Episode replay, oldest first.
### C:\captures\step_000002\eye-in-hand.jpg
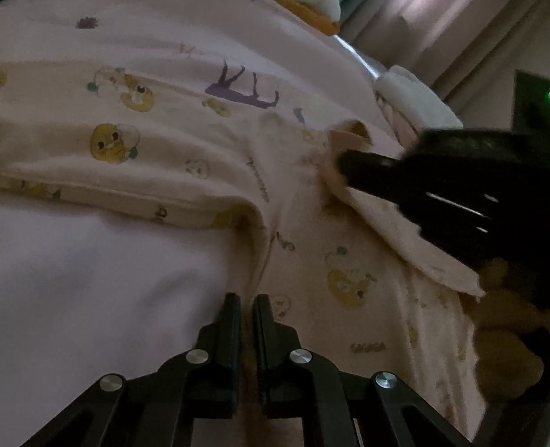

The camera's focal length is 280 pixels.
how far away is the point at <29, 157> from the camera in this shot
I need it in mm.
79

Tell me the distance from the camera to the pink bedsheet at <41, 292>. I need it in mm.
65

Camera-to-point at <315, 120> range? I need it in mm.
298

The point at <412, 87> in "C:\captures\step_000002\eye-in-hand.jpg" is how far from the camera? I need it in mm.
496

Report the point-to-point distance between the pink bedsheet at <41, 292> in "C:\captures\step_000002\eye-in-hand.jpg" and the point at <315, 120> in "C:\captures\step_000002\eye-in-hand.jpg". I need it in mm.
296

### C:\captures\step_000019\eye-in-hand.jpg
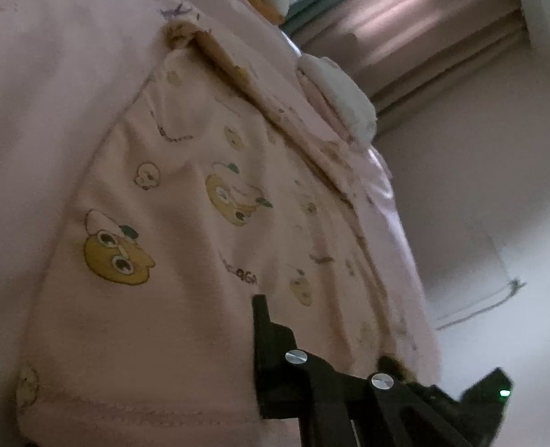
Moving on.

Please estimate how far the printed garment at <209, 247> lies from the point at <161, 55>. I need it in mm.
167

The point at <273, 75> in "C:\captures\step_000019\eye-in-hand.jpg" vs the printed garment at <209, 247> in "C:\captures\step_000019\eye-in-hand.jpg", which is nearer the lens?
printed garment at <209, 247> in "C:\captures\step_000019\eye-in-hand.jpg"

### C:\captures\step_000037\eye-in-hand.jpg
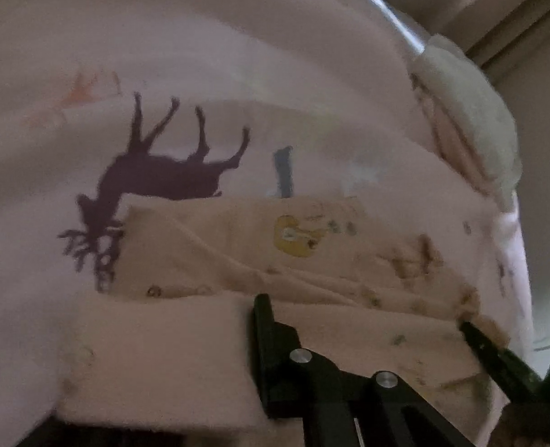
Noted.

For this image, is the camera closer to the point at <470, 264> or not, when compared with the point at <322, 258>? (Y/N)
N

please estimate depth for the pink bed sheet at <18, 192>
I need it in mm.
80

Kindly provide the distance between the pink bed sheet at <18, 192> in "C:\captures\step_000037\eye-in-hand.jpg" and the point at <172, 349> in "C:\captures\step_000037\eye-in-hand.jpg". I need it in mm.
93

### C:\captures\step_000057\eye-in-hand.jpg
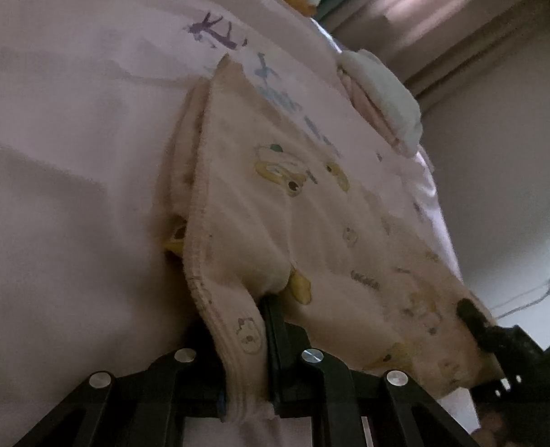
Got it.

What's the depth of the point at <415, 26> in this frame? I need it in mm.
1046

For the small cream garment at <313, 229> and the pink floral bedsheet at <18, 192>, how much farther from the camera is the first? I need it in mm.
102

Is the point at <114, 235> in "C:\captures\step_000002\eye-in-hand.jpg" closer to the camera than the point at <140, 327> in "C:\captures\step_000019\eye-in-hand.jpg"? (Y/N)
N

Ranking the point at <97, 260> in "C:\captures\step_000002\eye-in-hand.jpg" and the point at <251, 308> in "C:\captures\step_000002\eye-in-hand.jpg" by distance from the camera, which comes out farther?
point at <251, 308> in "C:\captures\step_000002\eye-in-hand.jpg"

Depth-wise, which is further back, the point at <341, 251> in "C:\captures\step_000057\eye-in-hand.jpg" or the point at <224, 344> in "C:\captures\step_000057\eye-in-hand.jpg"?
point at <341, 251> in "C:\captures\step_000057\eye-in-hand.jpg"

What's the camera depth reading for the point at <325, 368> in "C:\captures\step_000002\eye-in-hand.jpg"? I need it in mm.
69

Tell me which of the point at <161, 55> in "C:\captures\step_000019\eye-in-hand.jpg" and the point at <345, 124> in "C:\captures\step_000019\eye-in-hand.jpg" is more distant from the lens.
point at <345, 124> in "C:\captures\step_000019\eye-in-hand.jpg"

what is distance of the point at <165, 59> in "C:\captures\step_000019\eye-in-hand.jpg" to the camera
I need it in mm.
169

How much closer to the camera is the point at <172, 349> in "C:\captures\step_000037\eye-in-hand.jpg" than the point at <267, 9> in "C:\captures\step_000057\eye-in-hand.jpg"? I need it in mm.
356

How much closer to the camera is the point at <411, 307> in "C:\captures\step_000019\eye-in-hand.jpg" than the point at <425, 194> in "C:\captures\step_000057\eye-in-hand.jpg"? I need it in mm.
283

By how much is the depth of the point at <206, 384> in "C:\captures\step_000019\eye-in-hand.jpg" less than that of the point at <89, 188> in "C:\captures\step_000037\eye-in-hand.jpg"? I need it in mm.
36

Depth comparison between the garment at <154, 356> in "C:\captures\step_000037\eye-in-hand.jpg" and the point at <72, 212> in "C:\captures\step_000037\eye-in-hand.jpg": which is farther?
point at <72, 212> in "C:\captures\step_000037\eye-in-hand.jpg"

